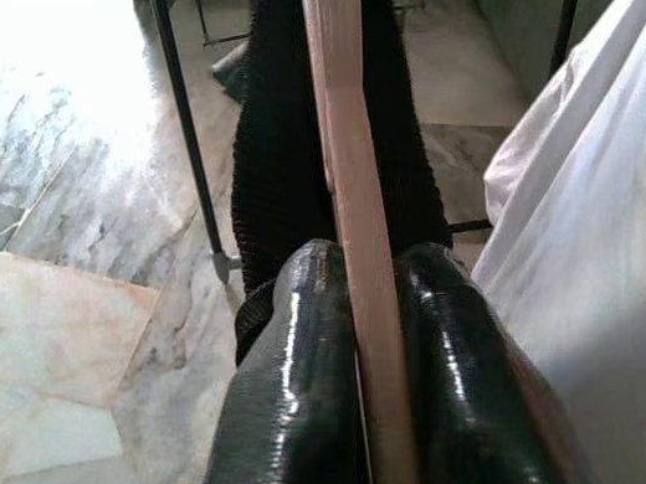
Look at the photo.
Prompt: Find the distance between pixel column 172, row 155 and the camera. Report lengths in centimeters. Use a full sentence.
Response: Pixel column 172, row 155 sits 101 cm from the camera.

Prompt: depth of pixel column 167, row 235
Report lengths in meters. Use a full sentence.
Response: Relative to the camera, pixel column 167, row 235 sits at a depth of 0.91 m.

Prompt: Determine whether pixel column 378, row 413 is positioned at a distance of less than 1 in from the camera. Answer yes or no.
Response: No.

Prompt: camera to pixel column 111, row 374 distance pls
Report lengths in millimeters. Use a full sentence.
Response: From the lens, pixel column 111, row 374 is about 788 mm away.

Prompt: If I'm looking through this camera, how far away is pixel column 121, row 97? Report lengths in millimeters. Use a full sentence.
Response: Pixel column 121, row 97 has a depth from the camera of 1086 mm.

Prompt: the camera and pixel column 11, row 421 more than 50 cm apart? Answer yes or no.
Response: Yes.

